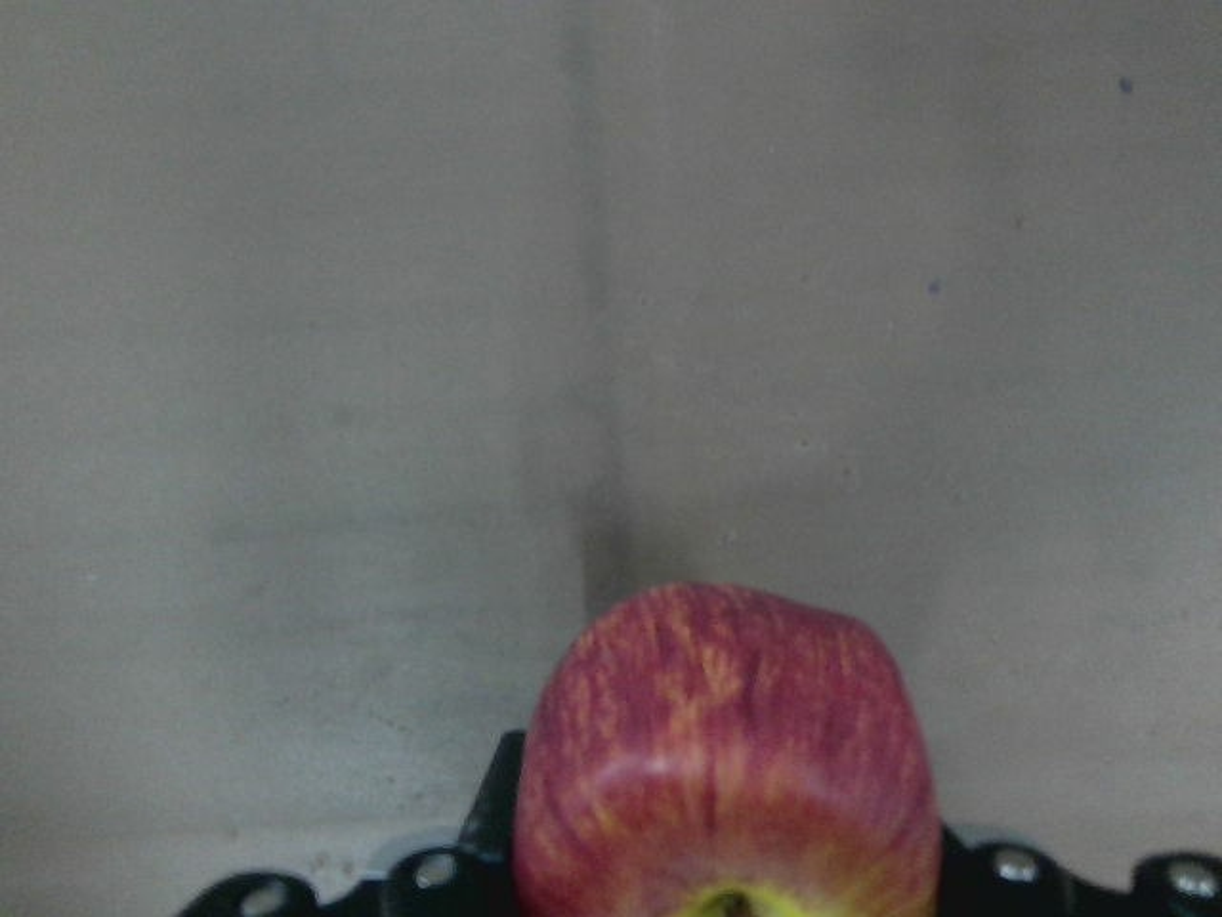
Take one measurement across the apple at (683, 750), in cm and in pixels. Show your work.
True span ≈ 5.5 cm
Edges: (526, 750), (923, 750)
Span in the image = 923 - 526 = 397 px
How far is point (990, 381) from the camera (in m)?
0.164
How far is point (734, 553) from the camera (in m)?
0.169
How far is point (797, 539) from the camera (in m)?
0.169
